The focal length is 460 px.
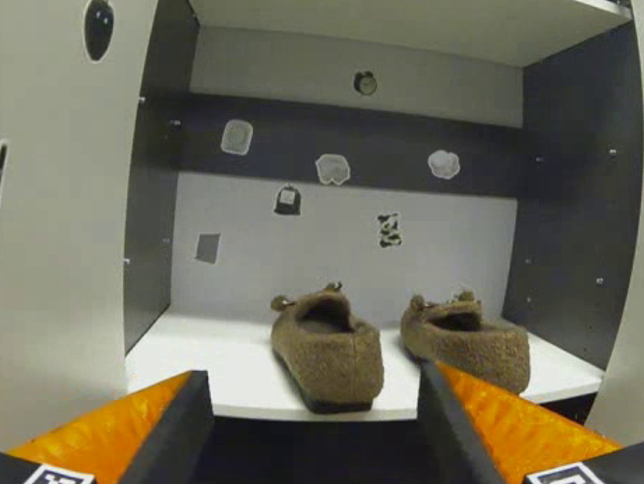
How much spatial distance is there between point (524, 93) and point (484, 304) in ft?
1.25

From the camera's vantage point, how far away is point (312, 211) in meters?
0.61

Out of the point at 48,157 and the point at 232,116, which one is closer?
the point at 48,157

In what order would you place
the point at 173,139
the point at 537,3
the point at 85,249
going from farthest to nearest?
the point at 173,139
the point at 537,3
the point at 85,249

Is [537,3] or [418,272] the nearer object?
[537,3]

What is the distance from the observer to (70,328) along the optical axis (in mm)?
255

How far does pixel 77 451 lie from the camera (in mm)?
98

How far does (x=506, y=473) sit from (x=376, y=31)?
0.57 metres

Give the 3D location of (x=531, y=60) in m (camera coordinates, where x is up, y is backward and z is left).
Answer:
(0.292, -0.562, -0.317)

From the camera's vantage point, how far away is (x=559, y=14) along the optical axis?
1.292ft

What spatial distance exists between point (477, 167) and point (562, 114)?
0.16 m

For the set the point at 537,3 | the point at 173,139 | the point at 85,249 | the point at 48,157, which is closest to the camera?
the point at 48,157

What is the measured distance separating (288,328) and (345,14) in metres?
0.41

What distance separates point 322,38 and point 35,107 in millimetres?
470

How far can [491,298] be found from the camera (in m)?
0.68

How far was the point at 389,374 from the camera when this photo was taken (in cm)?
46.1

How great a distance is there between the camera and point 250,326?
0.59 metres

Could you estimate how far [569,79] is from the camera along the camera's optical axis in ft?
1.64

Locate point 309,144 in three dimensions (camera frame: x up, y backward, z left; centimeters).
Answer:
(14.8, -58.9, 1.7)

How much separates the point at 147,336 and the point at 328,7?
497mm

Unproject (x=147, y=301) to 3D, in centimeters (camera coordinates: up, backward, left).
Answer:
(-8.6, -50.5, 20.6)

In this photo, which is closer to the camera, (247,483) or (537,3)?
(537,3)

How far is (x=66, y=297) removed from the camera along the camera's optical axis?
24.9 centimetres
